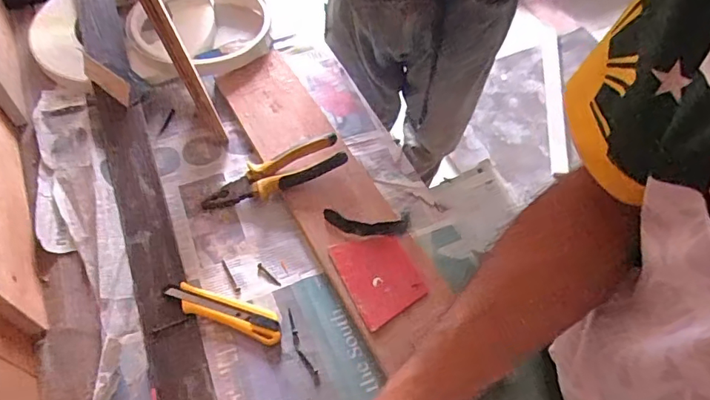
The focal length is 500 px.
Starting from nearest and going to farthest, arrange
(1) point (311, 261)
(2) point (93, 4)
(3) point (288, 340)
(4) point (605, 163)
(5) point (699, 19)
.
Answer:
(5) point (699, 19) < (4) point (605, 163) < (3) point (288, 340) < (1) point (311, 261) < (2) point (93, 4)

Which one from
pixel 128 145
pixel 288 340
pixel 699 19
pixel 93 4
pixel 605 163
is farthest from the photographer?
pixel 93 4

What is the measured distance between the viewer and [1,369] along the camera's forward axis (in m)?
0.421

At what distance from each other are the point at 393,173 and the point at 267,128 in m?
0.185

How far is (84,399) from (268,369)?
19.4 cm

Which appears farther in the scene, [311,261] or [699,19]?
[311,261]

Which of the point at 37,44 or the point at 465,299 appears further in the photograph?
the point at 37,44

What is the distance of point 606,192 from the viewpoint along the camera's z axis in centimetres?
38.9

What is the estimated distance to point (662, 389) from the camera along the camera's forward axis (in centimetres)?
30.0

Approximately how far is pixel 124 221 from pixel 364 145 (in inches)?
13.22

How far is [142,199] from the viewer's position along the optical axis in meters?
0.620

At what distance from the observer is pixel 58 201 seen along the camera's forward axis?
0.601 meters

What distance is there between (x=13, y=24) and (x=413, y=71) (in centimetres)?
67.2

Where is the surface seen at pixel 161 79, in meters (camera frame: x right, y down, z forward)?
(-0.293, -0.181, 0.732)

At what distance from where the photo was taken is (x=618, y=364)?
34.0 centimetres

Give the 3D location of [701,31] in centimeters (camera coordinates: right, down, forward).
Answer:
(19.0, -9.3, 30.2)

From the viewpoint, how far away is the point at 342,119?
28.85 inches

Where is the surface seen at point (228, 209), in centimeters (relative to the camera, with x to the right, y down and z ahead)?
(-16.3, 1.2, 62.3)

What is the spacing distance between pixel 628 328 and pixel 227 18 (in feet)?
2.604

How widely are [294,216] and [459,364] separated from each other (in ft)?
1.042

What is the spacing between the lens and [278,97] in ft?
2.348

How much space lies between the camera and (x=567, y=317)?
39.0 cm

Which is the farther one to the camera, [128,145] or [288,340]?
[128,145]
